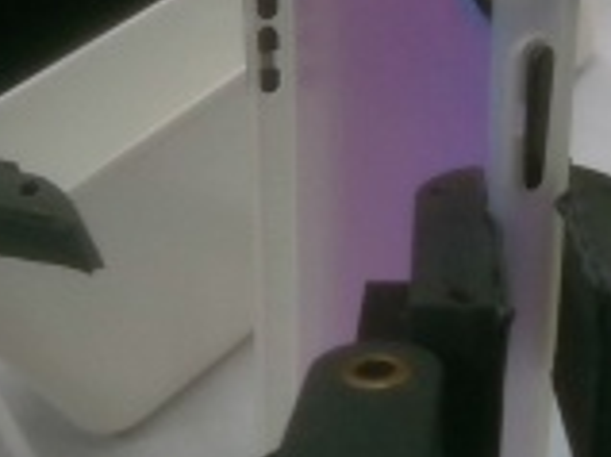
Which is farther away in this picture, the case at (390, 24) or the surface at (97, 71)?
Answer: surface at (97, 71)
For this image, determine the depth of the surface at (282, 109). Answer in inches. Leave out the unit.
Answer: 5.9
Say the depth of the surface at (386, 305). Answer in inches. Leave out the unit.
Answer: 3.4
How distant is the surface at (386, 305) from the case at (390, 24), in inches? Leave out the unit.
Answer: 2.3
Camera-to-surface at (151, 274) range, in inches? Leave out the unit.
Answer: 11.1
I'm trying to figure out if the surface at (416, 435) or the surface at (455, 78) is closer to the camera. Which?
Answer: surface at (416, 435)
